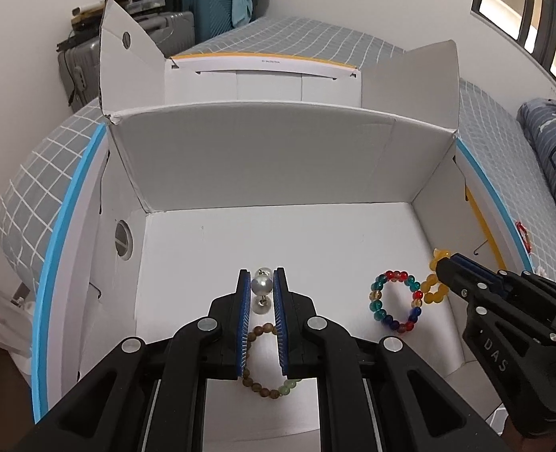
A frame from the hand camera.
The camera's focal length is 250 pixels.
[request] depth of point (339, 217)
[reply] Approximately 26.3 centimetres
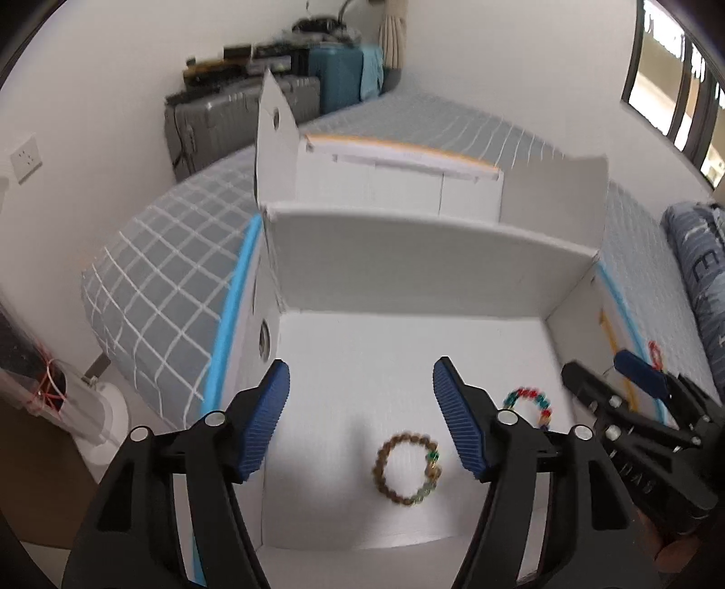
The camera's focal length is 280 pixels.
[request] depth of point (288, 116)
[reply] Approximately 24.9 centimetres
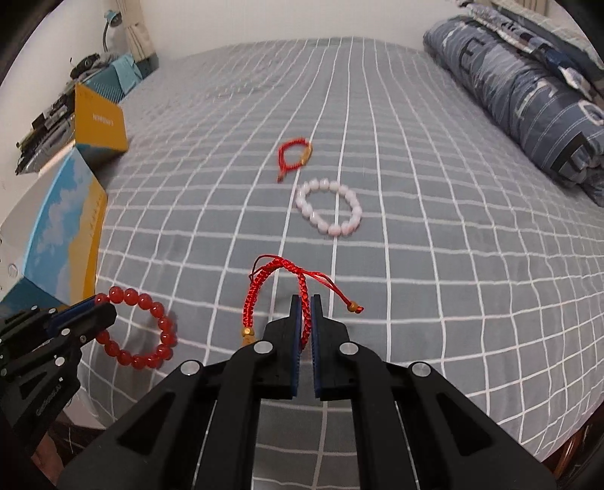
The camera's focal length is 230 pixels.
[request] depth of point (194, 314)
[reply] Approximately 18.1 centimetres
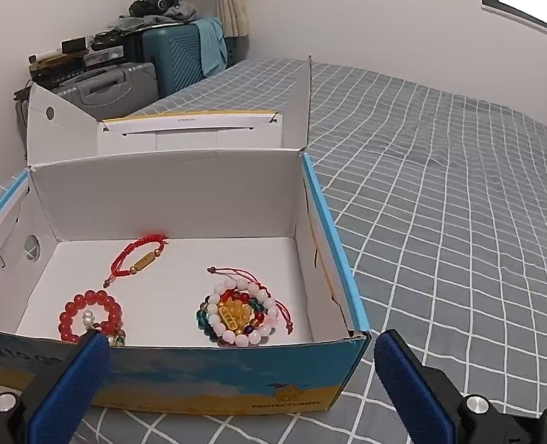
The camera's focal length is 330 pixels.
[request] depth of point (337, 387)
[reply] Approximately 21.1 centimetres
